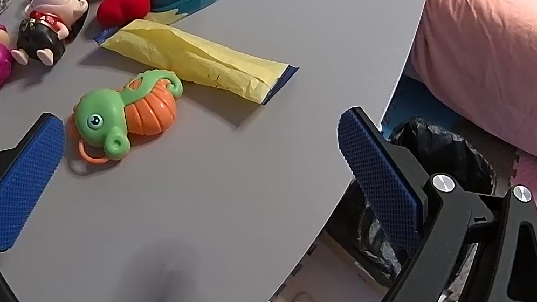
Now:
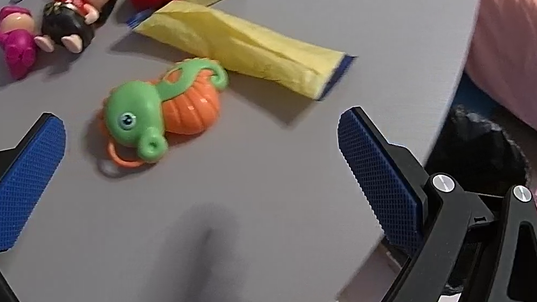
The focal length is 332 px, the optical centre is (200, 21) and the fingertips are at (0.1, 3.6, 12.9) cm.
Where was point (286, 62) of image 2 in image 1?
[235, 72]
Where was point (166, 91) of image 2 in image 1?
[129, 96]
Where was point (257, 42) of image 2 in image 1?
[210, 56]
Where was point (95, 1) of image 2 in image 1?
[66, 19]
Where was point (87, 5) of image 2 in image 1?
[59, 22]
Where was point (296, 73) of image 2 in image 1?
[243, 81]
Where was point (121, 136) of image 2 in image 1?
[89, 136]
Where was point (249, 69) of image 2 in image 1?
[202, 79]
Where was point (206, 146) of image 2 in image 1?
[165, 147]
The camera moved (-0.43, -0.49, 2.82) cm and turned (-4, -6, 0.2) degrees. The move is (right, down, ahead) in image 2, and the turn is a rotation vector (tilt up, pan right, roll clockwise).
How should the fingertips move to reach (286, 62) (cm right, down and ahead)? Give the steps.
Match in image 1: (235, 72)
Lens distortion: too large to triangulate
Depth by eye ≈ 18.4 cm
Right of the camera = (x - centre x) · depth / focal length = (286 - 200) · 18.4 / 332 = 4.8 cm
Down from the camera = (y - centre y) · depth / focal length = (62 - 21) · 18.4 / 332 = 2.3 cm
Offset = (right, down, depth) - fingertips = (4.8, 2.3, 18.4) - (0.1, 3.6, 12.9) = (4.7, -1.3, 5.5) cm
Between the fingers? no
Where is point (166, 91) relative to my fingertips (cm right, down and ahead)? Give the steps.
Match in image 1: (129, 96)
Lens distortion: too large to triangulate
Depth by eye ≈ 17.7 cm
Right of the camera = (x - centre x) · depth / focal length = (166 - 200) · 17.7 / 332 = -1.8 cm
Down from the camera = (y - centre y) · depth / focal length = (91 - 21) · 17.7 / 332 = 3.7 cm
Offset = (right, down, depth) - fingertips = (-1.8, 3.7, 17.7) - (0.1, 3.6, 12.9) = (-1.9, 0.1, 4.8) cm
Between the fingers? no
